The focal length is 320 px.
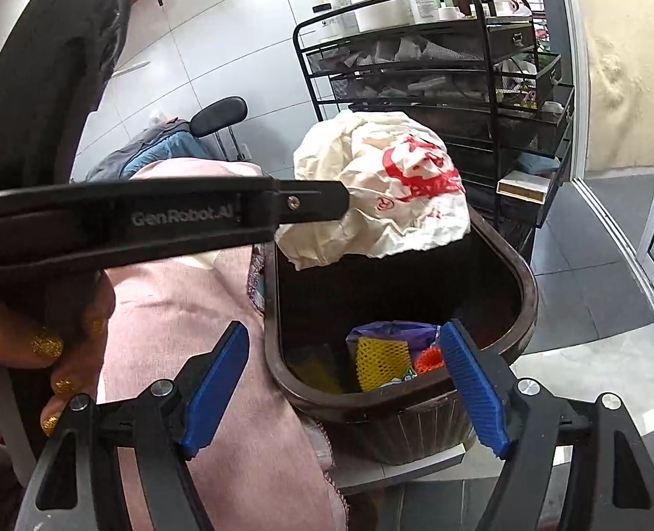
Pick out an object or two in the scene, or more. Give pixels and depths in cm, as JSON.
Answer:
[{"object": "bin", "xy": [526, 283], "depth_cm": 19.6}]

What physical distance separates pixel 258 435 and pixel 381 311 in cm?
37.2

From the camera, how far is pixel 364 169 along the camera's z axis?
14.2cm

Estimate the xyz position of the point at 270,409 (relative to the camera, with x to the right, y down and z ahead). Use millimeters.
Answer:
(-37, 94, 189)

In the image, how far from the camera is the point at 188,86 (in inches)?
49.06

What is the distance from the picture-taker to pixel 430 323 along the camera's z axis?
48.4 centimetres

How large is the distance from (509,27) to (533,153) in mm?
240

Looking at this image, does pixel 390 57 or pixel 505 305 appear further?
pixel 390 57

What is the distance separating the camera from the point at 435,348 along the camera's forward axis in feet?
1.465

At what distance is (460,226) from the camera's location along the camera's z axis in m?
0.128

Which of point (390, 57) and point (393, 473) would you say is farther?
point (390, 57)

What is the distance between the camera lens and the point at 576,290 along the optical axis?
797 mm

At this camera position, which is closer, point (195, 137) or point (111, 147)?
point (195, 137)

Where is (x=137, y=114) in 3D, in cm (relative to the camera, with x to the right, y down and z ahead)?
(-108.5, -82.3, 137.5)

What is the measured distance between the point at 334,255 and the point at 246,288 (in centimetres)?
11.5

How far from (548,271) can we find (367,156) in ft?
3.472

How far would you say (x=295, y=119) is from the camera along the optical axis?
4.249ft

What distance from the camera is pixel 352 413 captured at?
0.173 metres
